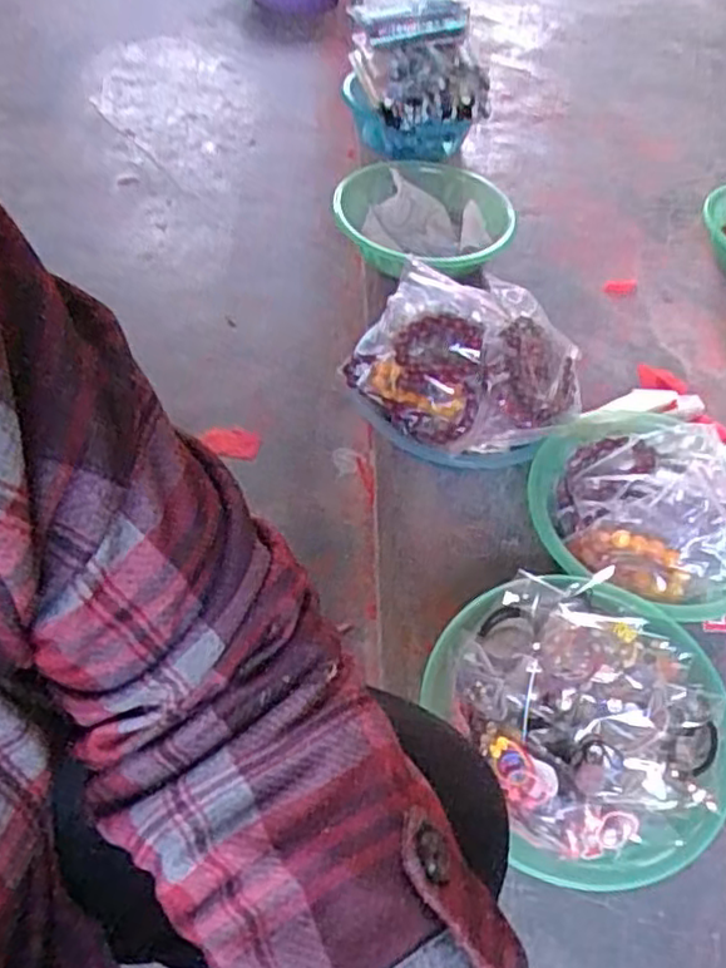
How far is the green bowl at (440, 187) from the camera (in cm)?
108.8
